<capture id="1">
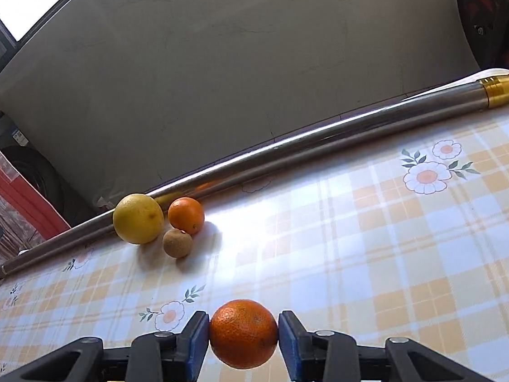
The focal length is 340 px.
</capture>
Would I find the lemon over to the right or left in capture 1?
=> Left
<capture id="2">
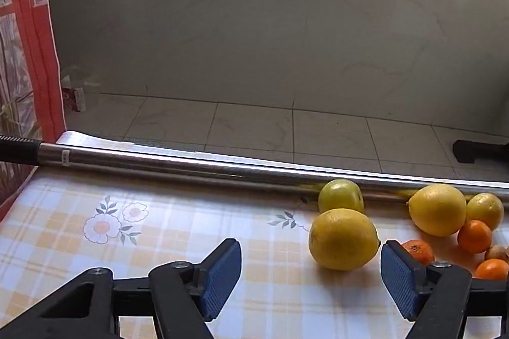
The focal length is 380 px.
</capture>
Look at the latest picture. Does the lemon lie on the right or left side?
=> Right
